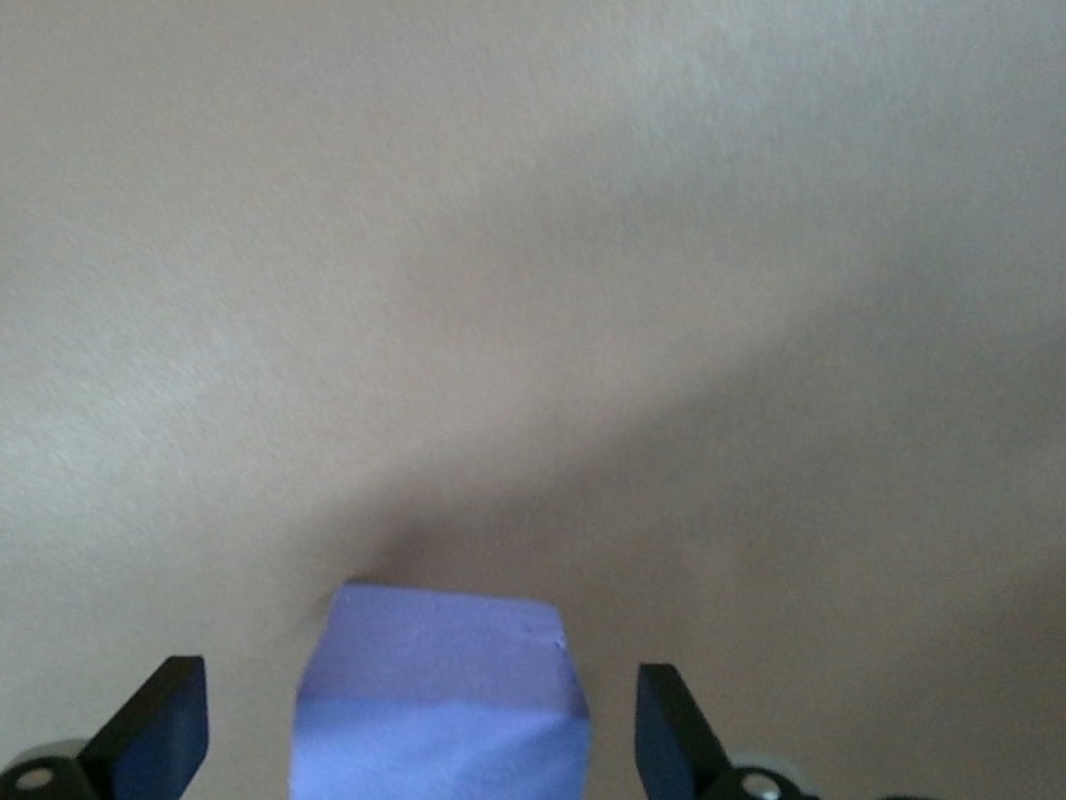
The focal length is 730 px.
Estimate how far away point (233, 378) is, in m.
0.193
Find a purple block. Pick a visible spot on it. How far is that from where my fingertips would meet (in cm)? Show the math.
Where the fingertips would meet: at (422, 701), depth ≈ 16.4 cm
Purple block: at (438, 757), depth ≈ 14.6 cm
Forward = object depth − fingertip depth = 14.6 − 16.4 = -1.8 cm
Right of the fingertips ≈ 0.4 cm
Down from the fingertips ≈ 0.4 cm
Total distance = √(forward² + right² + down²) = √((-1.8)² + 0.4² + 0.4²) = 1.9 cm
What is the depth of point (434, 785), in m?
0.146
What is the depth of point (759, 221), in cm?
18.6
